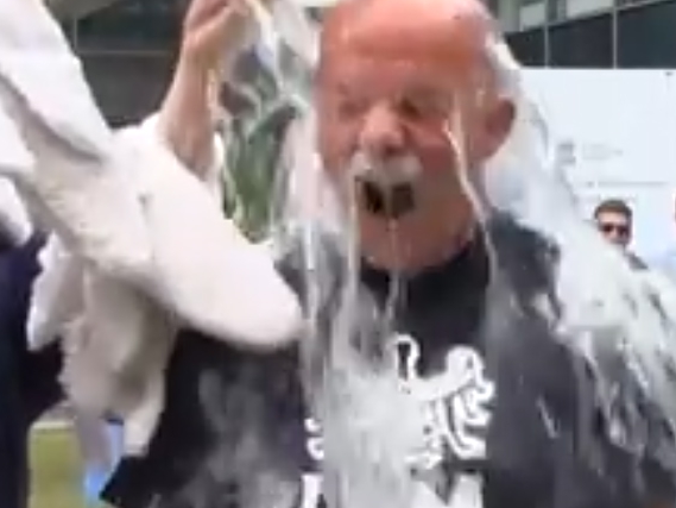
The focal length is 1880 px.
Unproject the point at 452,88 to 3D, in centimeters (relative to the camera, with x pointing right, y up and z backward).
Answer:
(12, 18, -202)

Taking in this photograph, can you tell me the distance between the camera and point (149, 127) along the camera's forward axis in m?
2.15

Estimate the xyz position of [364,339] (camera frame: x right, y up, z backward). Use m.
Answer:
(0.03, -0.09, -2.09)

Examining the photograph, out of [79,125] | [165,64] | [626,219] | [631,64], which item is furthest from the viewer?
[631,64]

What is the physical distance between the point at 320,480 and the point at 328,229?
0.28 m

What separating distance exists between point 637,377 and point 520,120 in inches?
12.9

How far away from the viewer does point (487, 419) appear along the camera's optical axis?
6.61 feet

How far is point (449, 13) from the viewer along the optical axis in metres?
2.03

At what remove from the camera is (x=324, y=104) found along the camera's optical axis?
2.06m

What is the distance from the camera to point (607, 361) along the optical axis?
2.11m

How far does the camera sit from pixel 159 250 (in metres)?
1.99

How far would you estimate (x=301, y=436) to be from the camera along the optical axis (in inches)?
81.2

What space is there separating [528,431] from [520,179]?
39 centimetres

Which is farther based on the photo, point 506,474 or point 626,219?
point 626,219

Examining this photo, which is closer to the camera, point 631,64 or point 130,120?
point 130,120

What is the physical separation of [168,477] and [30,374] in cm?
20

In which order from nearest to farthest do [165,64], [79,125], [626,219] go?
[79,125] < [165,64] < [626,219]

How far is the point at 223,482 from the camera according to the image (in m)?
2.07

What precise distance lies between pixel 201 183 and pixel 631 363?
53cm

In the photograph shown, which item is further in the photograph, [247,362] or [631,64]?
[631,64]

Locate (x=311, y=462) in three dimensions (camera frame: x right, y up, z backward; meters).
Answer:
(-0.03, -0.23, -2.06)

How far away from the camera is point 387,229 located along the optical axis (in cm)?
206

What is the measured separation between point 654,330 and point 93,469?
72 centimetres
